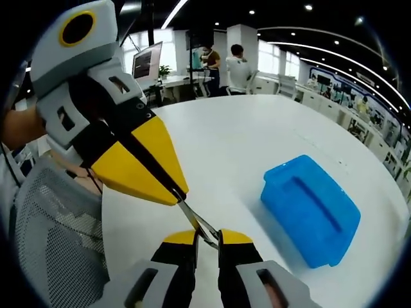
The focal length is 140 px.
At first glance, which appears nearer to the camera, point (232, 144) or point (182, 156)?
point (182, 156)

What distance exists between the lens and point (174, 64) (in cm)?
308.9

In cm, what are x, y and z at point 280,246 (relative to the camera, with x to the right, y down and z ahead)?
(10.2, 11.6, 14.0)

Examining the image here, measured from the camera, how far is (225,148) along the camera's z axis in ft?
1.03

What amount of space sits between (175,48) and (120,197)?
429.7 cm

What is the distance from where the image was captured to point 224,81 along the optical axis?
3.35 metres

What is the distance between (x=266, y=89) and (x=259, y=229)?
303.2 centimetres

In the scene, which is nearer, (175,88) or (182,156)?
(182,156)

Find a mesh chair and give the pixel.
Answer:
(58, 238)

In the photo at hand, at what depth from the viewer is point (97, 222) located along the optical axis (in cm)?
17.0

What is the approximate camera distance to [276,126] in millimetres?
414

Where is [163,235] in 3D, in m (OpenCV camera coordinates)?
(-0.060, 0.101, 0.162)

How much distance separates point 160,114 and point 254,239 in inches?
21.06

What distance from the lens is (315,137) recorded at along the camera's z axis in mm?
373

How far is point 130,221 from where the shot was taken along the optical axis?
0.570ft

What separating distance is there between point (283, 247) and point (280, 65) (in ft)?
18.34

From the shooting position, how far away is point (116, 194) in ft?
0.69

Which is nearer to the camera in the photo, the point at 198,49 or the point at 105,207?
the point at 105,207
